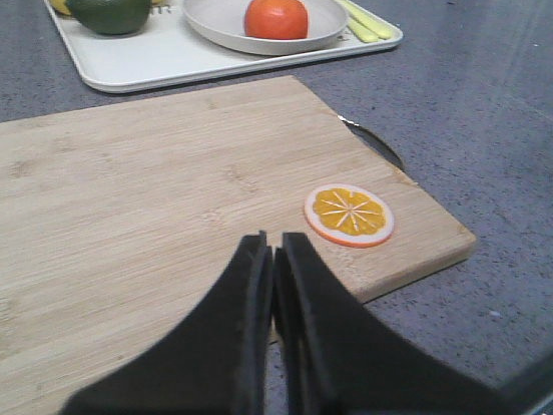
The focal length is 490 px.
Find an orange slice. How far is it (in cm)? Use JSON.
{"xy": [350, 216], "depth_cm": 31.5}
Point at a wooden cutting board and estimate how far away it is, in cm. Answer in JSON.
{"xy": [133, 205], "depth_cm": 31.2}
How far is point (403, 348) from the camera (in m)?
0.071
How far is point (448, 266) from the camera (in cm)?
31.2
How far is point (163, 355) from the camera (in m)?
0.069
